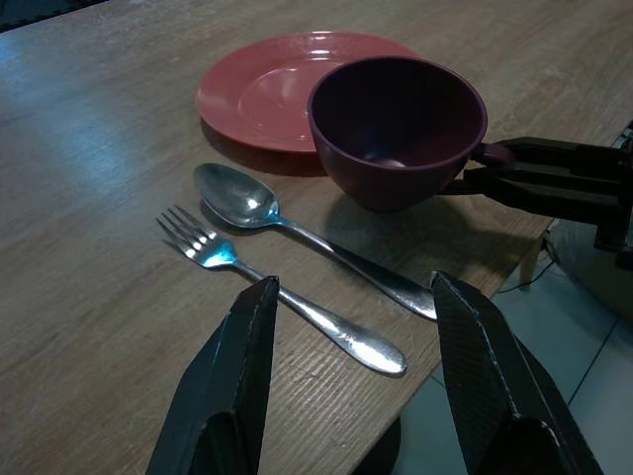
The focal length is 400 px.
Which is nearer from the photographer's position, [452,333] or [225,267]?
[452,333]

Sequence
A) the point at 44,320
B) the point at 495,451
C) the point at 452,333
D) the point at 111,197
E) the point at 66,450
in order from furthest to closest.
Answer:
the point at 111,197
the point at 44,320
the point at 66,450
the point at 452,333
the point at 495,451

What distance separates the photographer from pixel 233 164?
1.082ft

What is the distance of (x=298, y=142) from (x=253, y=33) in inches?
9.67

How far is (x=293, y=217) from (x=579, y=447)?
242 mm

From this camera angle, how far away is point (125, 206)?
30.3 centimetres

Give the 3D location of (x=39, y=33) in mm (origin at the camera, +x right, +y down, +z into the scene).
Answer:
(-353, -256, 510)

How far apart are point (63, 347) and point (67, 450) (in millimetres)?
58

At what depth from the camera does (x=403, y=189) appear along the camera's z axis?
0.747 feet

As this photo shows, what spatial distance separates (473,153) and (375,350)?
12.5cm

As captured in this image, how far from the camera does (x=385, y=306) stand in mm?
244

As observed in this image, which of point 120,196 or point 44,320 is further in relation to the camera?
point 120,196

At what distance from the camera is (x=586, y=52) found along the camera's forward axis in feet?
1.430

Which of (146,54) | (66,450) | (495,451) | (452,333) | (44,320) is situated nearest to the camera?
(495,451)

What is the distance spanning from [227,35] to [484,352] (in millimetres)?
505

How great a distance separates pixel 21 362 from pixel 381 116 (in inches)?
10.38

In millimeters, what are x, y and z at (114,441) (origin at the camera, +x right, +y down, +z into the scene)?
(-101, 101, 199)

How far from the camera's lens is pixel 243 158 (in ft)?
1.094

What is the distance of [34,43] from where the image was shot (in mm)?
487

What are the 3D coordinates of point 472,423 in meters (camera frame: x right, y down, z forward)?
(0.030, 0.037, 0.079)

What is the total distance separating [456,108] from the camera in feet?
0.834

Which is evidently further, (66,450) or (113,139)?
(113,139)

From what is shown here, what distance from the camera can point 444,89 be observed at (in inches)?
10.17
